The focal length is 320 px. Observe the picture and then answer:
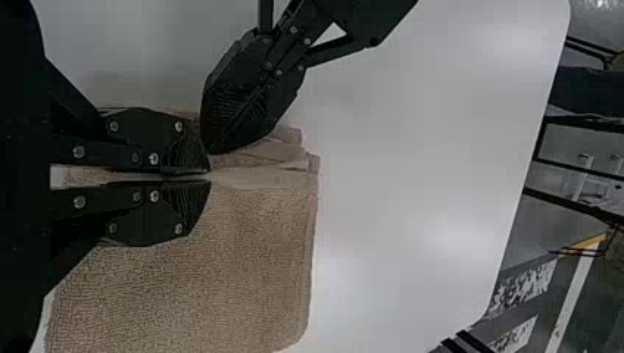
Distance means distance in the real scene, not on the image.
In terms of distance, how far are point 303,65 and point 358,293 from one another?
303 mm

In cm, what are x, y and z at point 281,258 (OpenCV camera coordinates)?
(-3.1, 7.3, 27.9)

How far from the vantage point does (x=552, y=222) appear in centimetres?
304.6

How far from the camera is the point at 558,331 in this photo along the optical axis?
4.19 metres

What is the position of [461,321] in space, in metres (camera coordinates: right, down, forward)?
(0.277, 0.280, 0.607)

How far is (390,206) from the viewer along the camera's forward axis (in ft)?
1.31

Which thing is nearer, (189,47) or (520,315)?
(189,47)

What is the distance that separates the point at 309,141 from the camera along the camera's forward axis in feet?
1.00

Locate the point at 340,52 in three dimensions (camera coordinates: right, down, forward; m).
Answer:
(0.016, -0.084, 0.218)

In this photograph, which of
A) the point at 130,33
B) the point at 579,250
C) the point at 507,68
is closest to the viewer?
the point at 130,33

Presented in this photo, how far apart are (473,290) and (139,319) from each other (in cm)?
57.6

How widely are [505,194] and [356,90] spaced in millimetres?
399

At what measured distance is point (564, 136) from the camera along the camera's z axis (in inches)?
104.05

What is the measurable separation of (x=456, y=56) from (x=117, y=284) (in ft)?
1.35

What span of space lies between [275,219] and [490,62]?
0.37 m

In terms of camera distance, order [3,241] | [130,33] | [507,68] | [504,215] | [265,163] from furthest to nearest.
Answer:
[504,215]
[507,68]
[265,163]
[130,33]
[3,241]

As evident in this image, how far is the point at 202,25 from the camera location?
22.9 cm

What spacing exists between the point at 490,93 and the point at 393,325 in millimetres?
369

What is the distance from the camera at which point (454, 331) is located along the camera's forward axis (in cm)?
60.1

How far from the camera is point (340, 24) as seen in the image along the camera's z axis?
19.7 cm

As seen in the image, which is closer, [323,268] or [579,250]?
[323,268]

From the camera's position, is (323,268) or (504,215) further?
(504,215)

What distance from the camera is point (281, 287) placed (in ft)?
0.93
